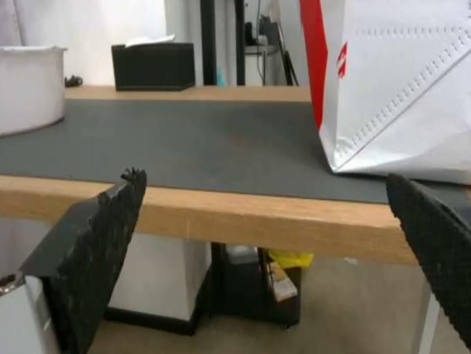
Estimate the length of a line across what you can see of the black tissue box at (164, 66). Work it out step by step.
Real size ≈ 22.3 cm
Opposite edges: (113, 66), (194, 66)
Size in the image = 194 - 113 = 81 px
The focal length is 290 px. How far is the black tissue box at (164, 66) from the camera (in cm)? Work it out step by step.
Distance = focal length · real size / size in the image = 290 · 22.3 / 81 = 79.8 cm
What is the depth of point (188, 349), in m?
1.083
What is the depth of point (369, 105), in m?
0.237
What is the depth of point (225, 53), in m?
1.342
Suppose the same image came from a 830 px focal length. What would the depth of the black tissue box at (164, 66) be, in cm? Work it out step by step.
Distance = focal length · real size / size in the image = 830 · 22.3 / 81 = 228.5 cm
